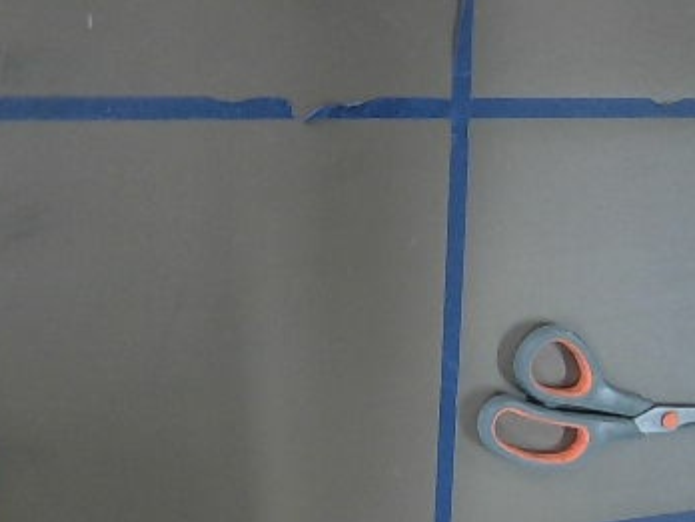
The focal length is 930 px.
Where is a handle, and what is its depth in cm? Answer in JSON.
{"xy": [586, 393], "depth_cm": 50.5}
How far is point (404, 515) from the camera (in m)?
0.507
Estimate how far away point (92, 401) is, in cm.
43.9
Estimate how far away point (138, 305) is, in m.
0.432
